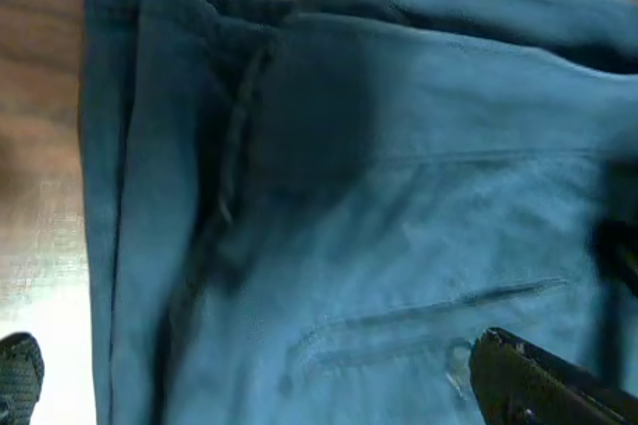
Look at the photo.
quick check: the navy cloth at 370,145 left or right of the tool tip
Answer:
right
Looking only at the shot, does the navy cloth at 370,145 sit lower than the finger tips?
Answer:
no
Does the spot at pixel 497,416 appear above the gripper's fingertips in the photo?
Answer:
no
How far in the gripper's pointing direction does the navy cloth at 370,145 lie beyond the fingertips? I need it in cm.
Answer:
8.7 cm
